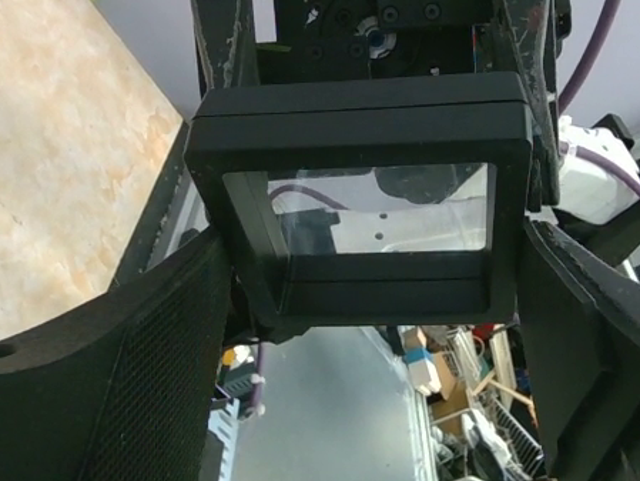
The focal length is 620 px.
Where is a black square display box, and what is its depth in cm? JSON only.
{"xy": [435, 119], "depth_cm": 12.2}
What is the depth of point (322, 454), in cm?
64.6
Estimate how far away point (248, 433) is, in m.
0.54
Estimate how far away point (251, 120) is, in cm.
12.6
